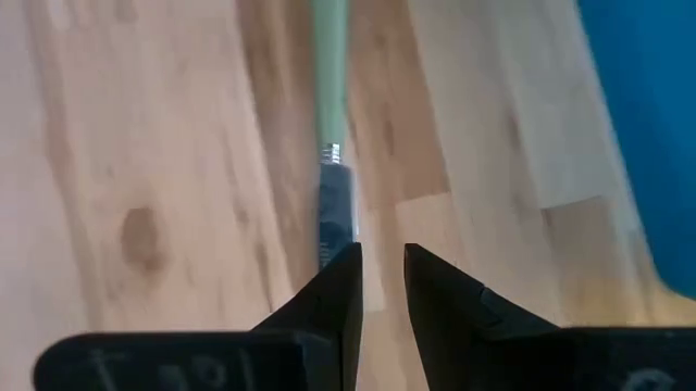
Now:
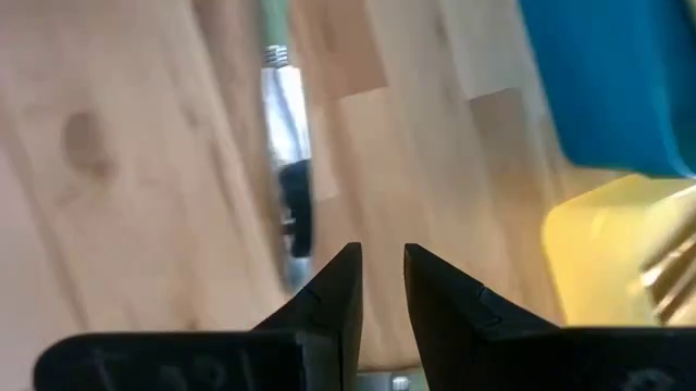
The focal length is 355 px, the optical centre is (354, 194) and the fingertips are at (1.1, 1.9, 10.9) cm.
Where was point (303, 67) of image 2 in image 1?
[361, 173]
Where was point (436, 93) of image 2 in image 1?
[505, 201]
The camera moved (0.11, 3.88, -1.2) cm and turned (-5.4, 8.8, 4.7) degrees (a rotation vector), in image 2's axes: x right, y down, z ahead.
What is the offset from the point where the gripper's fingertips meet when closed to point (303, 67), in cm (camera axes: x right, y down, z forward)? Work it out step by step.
Match in image 1: (361, 173)
Lens distortion: small
Without the rotation = (361, 173) rotated by (5.4, -8.8, -4.7) degrees = (303, 141)
Shift in y = 141 - 67 = 74 px
Pixels from centre = 141 - 194 = -53 px
Depth = (focal length * move down - pixels from centre * move ahead) / shift = (355 * 3.88 - (-53) * (-1.2)) / 74 = (1377.4 - 63.6) / 74 = 1313.8 / 74 = 17.8 cm
Right of the camera = (x - centre x) * depth / focal length = (303 - 354) * 17.8 / 355 = -2.6 cm
Down from the camera = (y - centre y) * depth / focal length = (67 - 194) * 17.8 / 355 = -6.4 cm
Offset = (right, down, depth) - fingertips = (-2.6, -6.4, 17.8) - (1.1, 1.9, 10.9) = (-3.7, -8.3, 6.9) cm
If I closed now, would that point be between the fingertips? no
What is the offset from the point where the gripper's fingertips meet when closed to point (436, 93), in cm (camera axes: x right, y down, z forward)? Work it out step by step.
Match in image 1: (505, 201)
Lens distortion: small
Without the rotation = (505, 201) rotated by (5.4, -8.8, -4.7) degrees = (443, 158)
Shift in y = 158 - 93 = 65 px
Pixels from centre = 158 - 194 = -36 px
Depth = (focal length * move down - pixels from centre * move ahead) / shift = (355 * 3.88 - (-36) * (-1.2)) / 65 = (1377.4 - 43.2) / 65 = 1334.2 / 65 = 20.5 cm
Right of the camera = (x - centre x) * depth / focal length = (436 - 354) * 20.5 / 355 = 4.7 cm
Down from the camera = (y - centre y) * depth / focal length = (93 - 194) * 20.5 / 355 = -5.8 cm
Offset = (right, down, depth) - fingertips = (4.7, -5.8, 20.5) - (1.1, 1.9, 10.9) = (3.6, -7.7, 9.6) cm
If I closed now, would that point be between the fingertips? no
